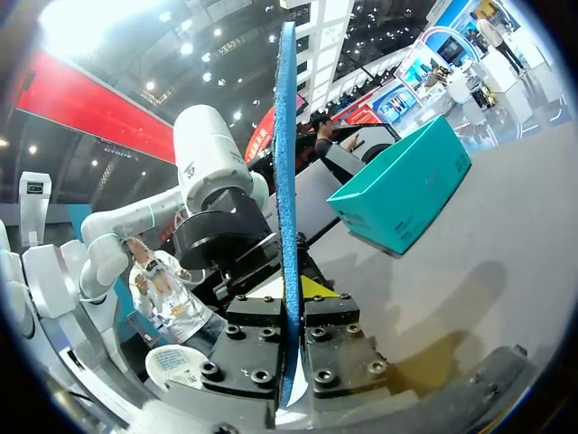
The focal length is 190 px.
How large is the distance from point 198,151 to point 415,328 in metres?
0.339

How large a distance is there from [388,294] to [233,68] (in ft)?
20.012

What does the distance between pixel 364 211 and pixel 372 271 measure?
0.394ft

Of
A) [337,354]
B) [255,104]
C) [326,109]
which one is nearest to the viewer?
[337,354]

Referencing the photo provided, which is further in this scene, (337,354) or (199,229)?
(199,229)

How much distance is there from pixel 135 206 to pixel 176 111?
18.483 feet

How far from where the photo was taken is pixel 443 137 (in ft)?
0.964

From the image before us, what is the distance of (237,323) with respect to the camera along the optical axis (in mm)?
71

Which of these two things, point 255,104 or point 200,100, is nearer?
point 200,100

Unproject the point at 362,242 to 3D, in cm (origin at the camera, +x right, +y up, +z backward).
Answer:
(18.9, -9.3, -49.2)

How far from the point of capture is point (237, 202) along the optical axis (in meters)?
0.194

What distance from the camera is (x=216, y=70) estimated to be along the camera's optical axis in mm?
4034

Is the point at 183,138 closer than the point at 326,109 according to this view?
Yes

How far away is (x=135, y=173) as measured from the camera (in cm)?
455.8

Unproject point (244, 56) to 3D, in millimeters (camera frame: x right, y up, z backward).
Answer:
(-1403, 4366, -4095)

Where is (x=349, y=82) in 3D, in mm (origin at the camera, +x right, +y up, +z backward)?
(2247, 4976, -6163)

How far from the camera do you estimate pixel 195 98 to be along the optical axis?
4.390 m

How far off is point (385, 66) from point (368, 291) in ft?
29.696

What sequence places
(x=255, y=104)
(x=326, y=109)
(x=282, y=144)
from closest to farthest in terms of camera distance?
1. (x=282, y=144)
2. (x=255, y=104)
3. (x=326, y=109)

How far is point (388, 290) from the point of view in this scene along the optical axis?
250 millimetres

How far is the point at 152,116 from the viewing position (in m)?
3.971

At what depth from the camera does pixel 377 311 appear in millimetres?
228

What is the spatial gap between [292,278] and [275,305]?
0.015 meters
